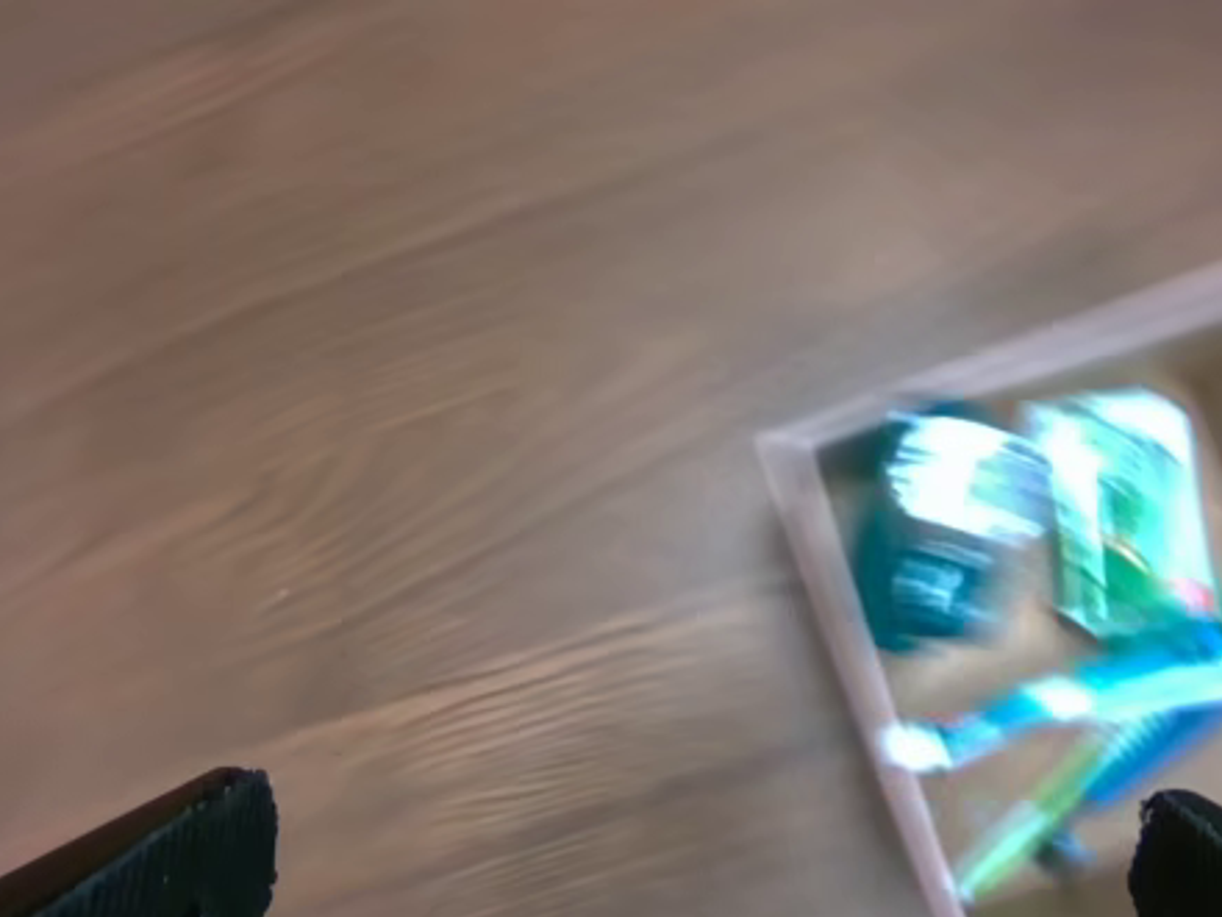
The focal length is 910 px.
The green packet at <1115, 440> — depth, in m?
0.364 m
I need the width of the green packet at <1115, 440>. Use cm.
5.7 cm
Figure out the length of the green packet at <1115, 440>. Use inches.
3.7 in
